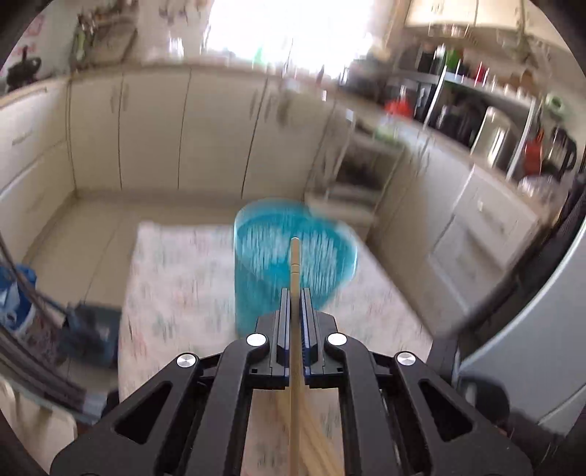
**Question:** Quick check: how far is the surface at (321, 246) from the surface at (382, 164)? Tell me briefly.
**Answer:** 44.3 in or so.

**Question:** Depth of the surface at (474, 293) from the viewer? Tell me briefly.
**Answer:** 25.6 in.

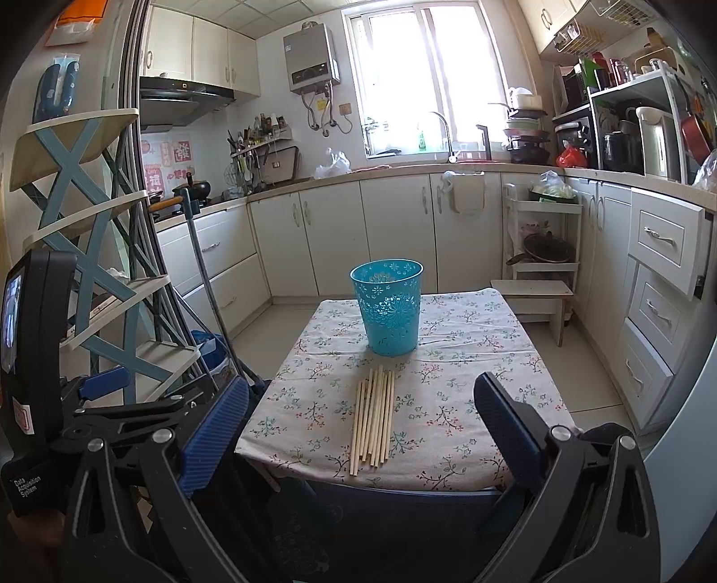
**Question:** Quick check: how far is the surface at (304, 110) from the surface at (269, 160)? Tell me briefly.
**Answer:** 18.7 in or so.

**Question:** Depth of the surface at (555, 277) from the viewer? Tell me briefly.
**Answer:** 42.8 in.

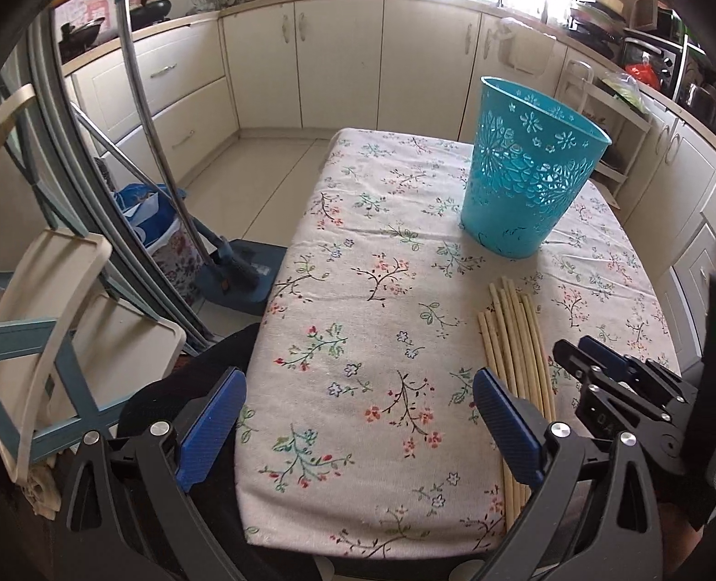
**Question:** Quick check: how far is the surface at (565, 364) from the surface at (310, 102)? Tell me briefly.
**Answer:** 53.3 in or so.

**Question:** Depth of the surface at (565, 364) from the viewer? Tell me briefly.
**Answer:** 6.3 in.

